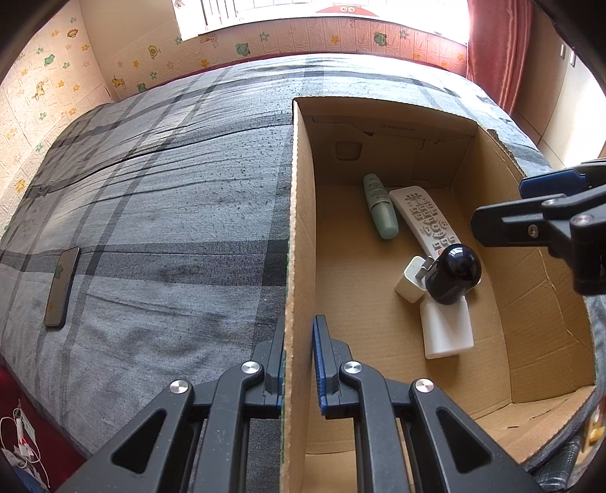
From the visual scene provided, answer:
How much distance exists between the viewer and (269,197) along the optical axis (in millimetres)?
275

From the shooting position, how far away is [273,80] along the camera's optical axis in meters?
0.498

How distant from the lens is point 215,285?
0.729 ft

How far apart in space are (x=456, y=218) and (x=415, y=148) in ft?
0.330

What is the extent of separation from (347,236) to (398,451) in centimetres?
20.8

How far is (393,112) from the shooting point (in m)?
0.187

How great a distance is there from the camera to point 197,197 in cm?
29.4

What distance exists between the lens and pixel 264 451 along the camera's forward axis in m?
0.139

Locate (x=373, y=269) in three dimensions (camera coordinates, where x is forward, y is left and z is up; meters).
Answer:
(0.213, -0.071, -0.007)

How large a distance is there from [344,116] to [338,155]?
50 mm

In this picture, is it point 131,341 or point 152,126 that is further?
point 152,126

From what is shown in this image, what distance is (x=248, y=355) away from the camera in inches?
7.27

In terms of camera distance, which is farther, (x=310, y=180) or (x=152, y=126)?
(x=152, y=126)

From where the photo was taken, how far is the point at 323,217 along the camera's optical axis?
24.6 centimetres

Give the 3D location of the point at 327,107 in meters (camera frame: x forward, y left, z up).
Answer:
(0.189, -0.028, 0.150)

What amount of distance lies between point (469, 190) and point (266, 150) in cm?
29.2

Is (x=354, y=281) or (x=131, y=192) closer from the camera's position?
(x=354, y=281)
